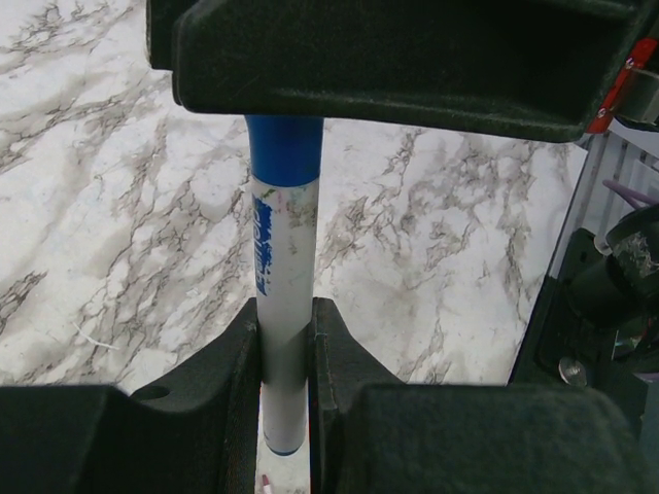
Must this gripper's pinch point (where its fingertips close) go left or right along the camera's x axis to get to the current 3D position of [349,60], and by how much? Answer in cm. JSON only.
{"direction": "right", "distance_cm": 1.7}

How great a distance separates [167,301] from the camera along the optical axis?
1.188 feet

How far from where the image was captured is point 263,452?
325mm

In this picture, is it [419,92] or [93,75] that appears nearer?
[419,92]

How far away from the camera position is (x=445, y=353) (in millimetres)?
409

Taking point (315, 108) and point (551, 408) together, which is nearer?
point (551, 408)

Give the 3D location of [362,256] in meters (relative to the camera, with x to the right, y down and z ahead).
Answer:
(0.032, 0.010, 0.438)

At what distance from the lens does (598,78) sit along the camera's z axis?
0.280 ft

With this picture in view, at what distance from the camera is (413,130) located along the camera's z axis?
1.817 feet

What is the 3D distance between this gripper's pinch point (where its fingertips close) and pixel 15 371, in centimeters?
27.1

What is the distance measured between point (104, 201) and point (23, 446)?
1.337ft

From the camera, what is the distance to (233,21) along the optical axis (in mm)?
69

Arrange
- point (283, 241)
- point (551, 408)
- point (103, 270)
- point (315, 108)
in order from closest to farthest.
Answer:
point (551, 408) → point (315, 108) → point (283, 241) → point (103, 270)

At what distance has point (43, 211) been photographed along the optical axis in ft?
1.22

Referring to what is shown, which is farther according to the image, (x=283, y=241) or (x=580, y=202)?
(x=580, y=202)

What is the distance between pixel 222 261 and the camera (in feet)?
1.29

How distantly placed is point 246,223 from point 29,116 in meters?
0.23

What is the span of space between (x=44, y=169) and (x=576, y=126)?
432 mm

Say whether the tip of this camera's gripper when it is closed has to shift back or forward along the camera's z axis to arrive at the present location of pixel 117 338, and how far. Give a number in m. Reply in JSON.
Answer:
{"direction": "forward", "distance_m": 0.189}

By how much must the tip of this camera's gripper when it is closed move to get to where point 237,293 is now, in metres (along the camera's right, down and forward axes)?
(-0.066, 0.020, 0.234)

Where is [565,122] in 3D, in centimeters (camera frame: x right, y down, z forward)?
(4.7, -2.5, 9.0)

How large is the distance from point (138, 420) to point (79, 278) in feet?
1.19

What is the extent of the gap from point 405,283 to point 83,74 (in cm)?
39.7

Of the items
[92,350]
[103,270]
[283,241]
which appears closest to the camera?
[283,241]

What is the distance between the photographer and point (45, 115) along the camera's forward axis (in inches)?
16.52

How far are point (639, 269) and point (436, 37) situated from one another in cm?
38.2

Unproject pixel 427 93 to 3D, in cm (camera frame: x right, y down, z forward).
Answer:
(1.9, -2.9, 8.6)
